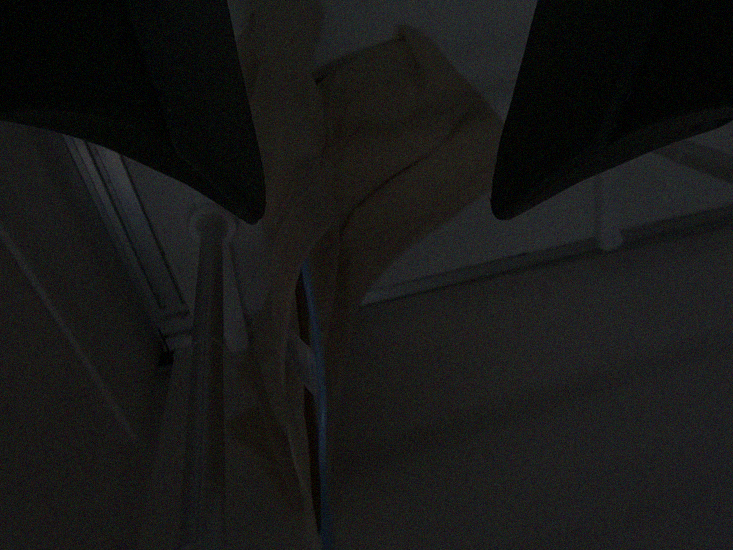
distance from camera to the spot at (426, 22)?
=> 0.493 m
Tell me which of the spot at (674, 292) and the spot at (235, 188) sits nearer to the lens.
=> the spot at (235, 188)
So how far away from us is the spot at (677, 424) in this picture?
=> 0.456 m
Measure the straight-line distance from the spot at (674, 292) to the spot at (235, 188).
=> 0.683 m
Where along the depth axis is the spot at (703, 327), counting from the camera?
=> 0.558 m
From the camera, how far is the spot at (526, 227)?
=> 0.654 m
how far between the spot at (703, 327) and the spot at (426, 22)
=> 0.498 m
